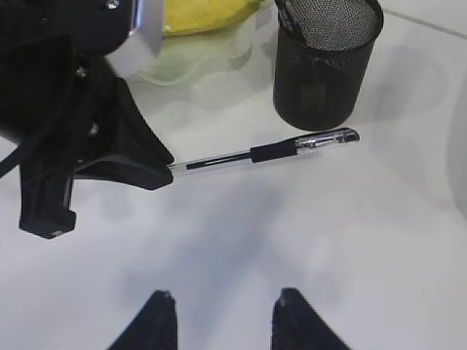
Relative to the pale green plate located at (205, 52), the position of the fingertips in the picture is lower.
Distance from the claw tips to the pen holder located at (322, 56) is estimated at 11 inches.
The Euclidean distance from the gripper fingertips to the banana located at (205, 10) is 17 inches.
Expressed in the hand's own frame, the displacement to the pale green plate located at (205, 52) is 0 inches to the left, 0 inches up and 17 inches forward.
